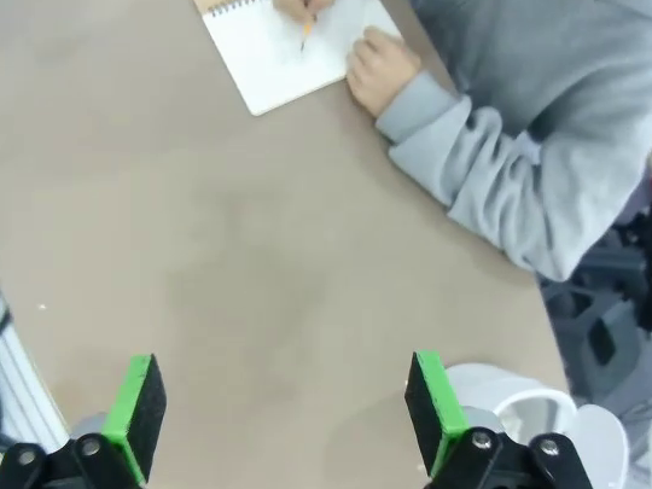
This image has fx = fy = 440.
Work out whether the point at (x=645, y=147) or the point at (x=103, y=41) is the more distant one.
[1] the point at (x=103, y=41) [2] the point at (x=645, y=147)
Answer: 1
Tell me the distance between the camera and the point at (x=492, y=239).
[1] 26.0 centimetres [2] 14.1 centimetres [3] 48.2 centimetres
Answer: 3
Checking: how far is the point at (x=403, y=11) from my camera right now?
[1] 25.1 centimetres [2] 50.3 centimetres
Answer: 2
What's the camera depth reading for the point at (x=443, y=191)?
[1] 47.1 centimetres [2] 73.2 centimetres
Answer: 1
